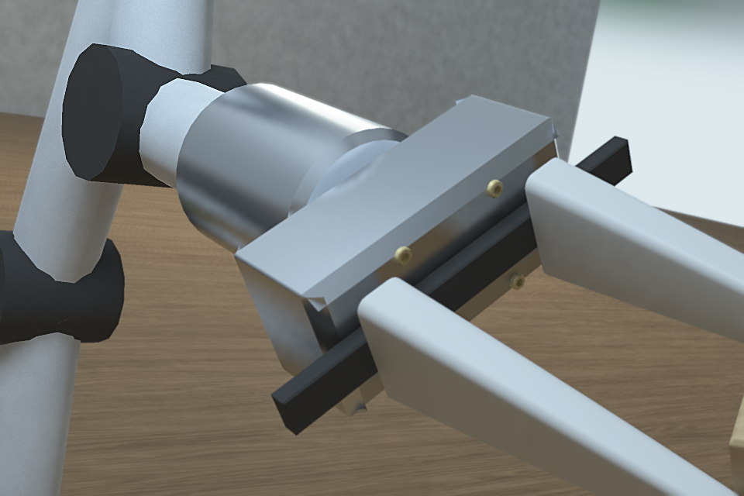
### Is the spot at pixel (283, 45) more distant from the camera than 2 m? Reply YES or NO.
YES

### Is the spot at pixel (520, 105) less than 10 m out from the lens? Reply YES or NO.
YES

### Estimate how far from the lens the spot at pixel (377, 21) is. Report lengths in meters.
4.98 m

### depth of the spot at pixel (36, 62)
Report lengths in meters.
4.06 m

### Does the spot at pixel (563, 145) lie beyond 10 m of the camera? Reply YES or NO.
NO

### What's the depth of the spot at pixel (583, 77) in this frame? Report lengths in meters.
5.90 m

